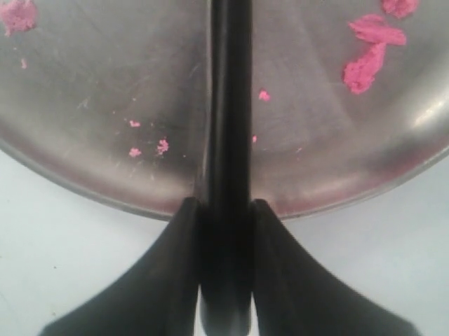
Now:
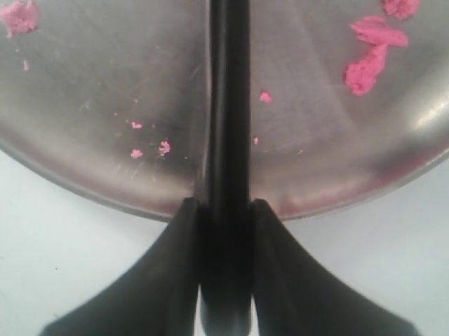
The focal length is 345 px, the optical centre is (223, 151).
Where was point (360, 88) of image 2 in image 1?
[358, 86]
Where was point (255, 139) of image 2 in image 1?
[254, 138]
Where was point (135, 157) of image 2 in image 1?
[134, 155]
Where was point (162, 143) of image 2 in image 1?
[160, 141]
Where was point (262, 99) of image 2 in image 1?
[260, 97]
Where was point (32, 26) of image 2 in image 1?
[30, 25]
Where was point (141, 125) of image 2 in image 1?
[139, 124]
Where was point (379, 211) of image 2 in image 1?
[376, 210]
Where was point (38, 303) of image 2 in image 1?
[38, 302]
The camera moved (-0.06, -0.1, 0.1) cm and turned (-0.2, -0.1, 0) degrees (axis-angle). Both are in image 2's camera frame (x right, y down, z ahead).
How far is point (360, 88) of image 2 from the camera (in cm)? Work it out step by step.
Same point in image 1: (358, 86)
Lens distortion: small
Without the rotation = (358, 86) rotated by (0.2, 0.1, 0) degrees = (359, 85)
Disparity in y = 85 − 88 = -3 px, too small to triangulate
Depth ≈ 13.8 cm
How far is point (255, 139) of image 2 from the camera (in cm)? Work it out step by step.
Same point in image 1: (254, 138)
Lens distortion: small
Without the rotation = (254, 138) rotated by (0.2, 0.1, 0) degrees = (255, 137)
Disparity in y = 137 − 139 = -2 px, too small to triangulate
Depth ≈ 14.4 cm
